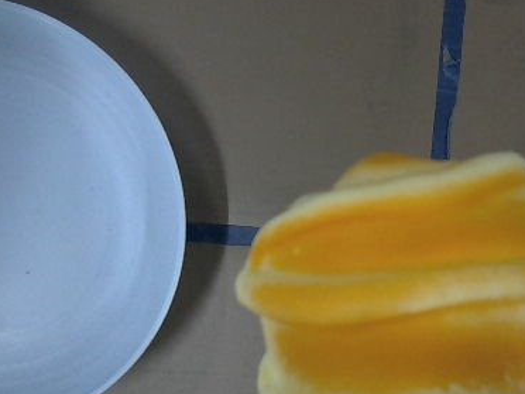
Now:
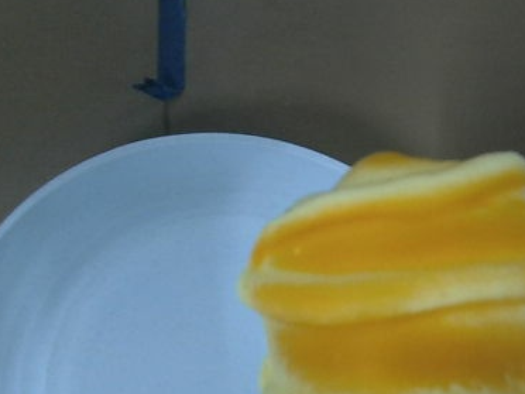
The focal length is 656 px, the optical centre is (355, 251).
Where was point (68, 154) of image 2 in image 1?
out of view
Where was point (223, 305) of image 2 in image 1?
out of view
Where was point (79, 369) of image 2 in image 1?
out of view
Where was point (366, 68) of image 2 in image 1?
out of view
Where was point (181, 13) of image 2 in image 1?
out of view
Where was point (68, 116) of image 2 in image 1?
out of view
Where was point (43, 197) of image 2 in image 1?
out of view
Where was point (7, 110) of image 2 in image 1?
out of view
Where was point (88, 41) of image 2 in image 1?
out of view
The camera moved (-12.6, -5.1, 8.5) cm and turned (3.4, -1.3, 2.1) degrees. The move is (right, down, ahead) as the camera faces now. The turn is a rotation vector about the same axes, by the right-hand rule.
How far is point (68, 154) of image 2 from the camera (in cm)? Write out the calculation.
Match in image 1: out of view, so can't triangulate
Depth by eye ≈ 24.4 cm
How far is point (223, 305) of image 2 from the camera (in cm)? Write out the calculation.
Match in image 1: out of view, so can't triangulate
Depth by eye ≈ 24.1 cm
